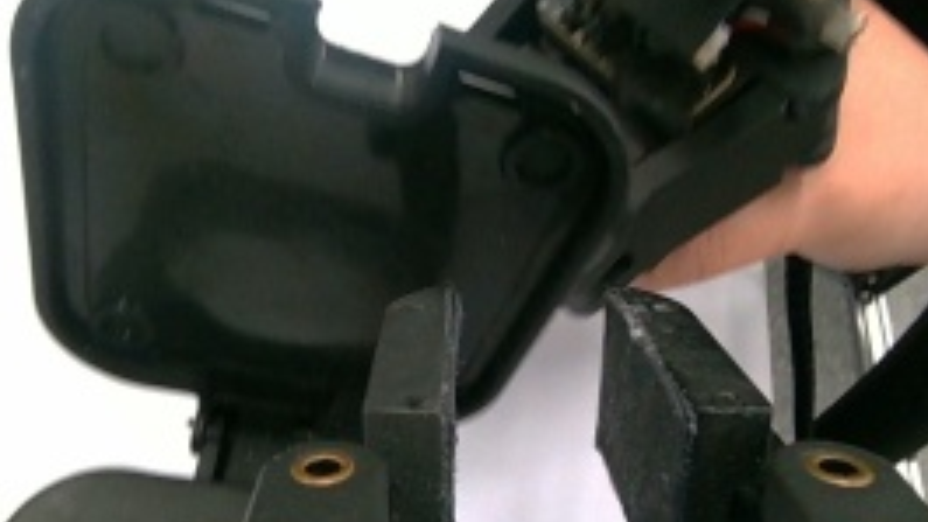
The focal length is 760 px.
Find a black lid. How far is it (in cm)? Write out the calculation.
Pixel: (278, 180)
Edges: (18, 119), (567, 290)
Size in pixels = sqrt((567 - 18)**2 + (290 - 119)**2) = 575 px
Actual size ~ 7.1 cm
Depth = focal length * actual size / size in pixels = 760 * 7.1 / 575 = 9.4 cm
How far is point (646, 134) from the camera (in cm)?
14.9
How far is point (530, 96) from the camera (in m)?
0.088
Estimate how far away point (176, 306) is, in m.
0.113
